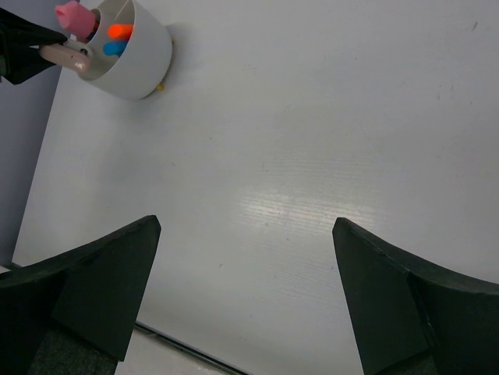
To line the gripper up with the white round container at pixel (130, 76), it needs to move 0.19 m left.
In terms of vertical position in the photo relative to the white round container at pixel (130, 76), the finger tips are further down.
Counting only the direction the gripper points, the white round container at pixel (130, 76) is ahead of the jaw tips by 0.34 m.
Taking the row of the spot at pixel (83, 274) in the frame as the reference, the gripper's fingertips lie above it.
